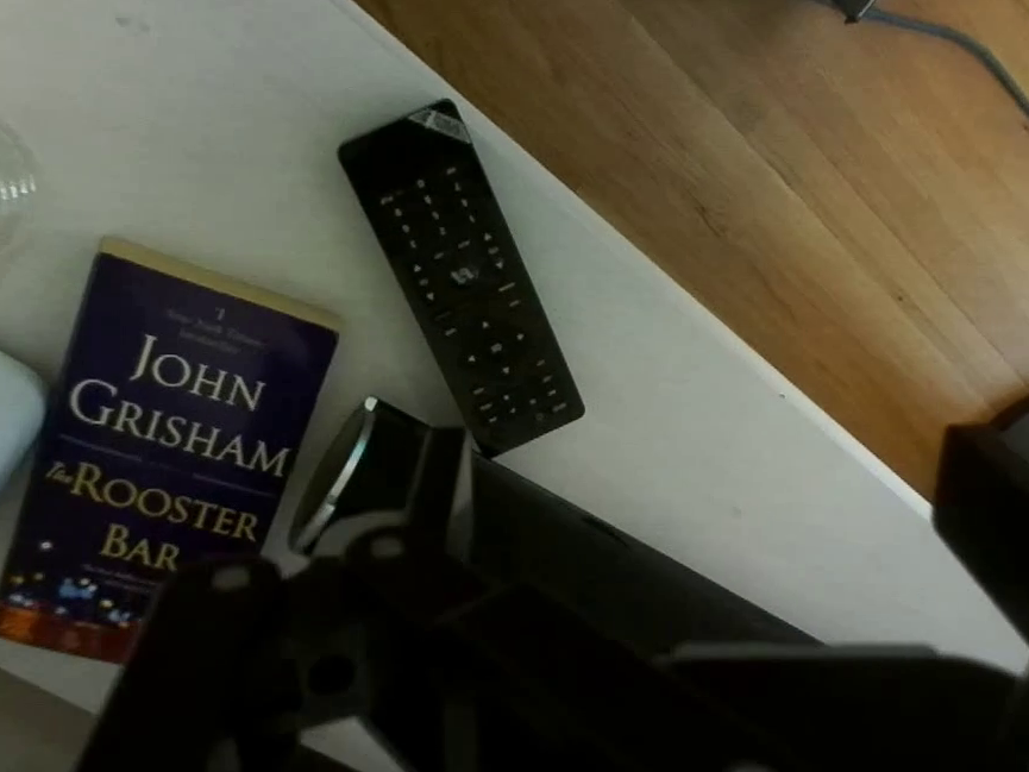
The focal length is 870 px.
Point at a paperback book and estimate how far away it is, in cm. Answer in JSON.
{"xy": [171, 439], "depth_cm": 38.6}
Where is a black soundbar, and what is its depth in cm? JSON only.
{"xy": [585, 559], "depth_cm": 41.6}
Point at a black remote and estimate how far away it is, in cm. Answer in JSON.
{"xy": [462, 272], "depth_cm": 38.9}
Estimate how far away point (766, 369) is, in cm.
46.3
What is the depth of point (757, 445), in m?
0.470
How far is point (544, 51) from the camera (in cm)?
102.3
